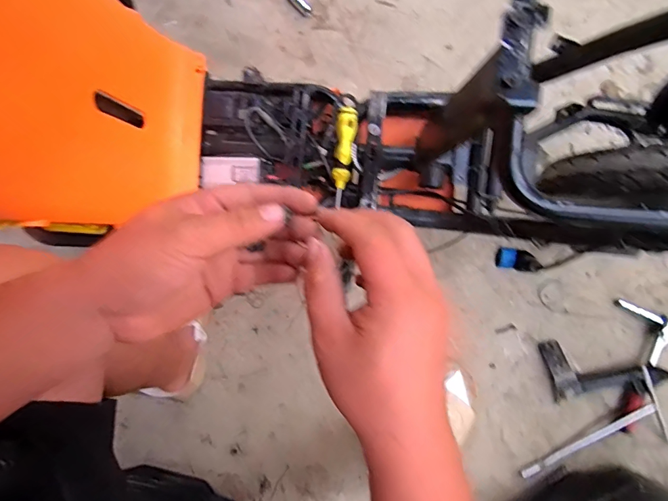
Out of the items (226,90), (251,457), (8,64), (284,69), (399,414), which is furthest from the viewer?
(284,69)

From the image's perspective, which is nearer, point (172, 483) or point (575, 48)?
point (575, 48)

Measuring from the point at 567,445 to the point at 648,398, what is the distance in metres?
0.178

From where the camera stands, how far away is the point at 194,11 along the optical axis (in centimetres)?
98.9

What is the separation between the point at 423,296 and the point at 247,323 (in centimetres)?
66.5

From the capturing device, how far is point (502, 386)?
809 mm

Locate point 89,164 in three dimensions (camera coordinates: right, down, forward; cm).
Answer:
(-30.5, -10.7, 50.3)

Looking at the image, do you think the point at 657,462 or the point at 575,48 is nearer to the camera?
the point at 575,48

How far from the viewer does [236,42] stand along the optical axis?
0.979m

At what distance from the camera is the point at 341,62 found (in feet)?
3.122

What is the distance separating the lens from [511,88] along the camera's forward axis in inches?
10.98

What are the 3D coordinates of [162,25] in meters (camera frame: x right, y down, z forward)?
(-0.411, -0.538, 0.963)

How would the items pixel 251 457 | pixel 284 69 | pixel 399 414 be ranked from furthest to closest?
pixel 284 69 → pixel 251 457 → pixel 399 414

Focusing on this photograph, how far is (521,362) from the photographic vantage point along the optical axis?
0.811 m

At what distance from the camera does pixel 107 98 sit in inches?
19.93

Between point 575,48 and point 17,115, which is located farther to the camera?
point 575,48

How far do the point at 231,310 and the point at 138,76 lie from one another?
457 millimetres

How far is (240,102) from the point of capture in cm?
66.7

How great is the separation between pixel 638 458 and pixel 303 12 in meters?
1.219

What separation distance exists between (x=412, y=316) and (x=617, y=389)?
81.7 centimetres

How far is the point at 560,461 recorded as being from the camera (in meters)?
0.788

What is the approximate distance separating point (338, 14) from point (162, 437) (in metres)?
1.017

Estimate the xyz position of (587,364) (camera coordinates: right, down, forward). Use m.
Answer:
(0.518, 0.232, 0.822)
